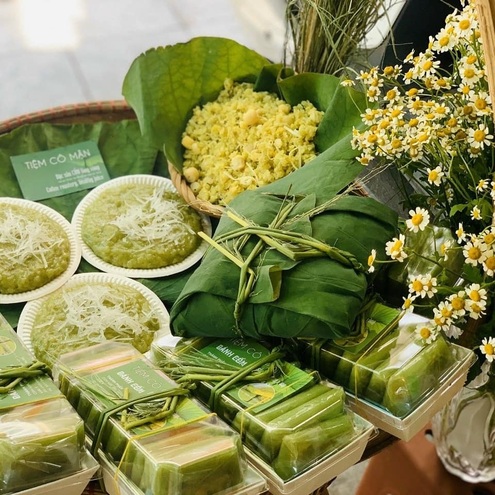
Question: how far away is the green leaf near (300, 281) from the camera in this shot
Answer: 0.697 meters.

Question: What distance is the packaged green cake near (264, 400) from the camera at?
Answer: 0.652 meters.

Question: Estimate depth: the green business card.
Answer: 0.965 meters.

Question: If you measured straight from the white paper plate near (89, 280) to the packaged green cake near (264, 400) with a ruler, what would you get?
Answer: 0.280 meters.

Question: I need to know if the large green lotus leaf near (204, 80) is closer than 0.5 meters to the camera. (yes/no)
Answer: No.

